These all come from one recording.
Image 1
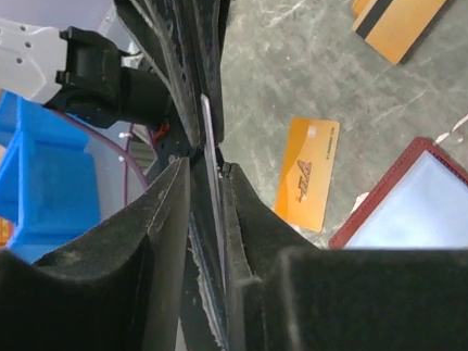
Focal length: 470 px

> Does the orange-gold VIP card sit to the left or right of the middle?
Right
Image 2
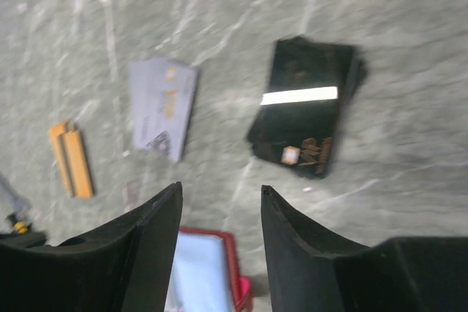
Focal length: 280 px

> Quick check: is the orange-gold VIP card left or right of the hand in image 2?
Left
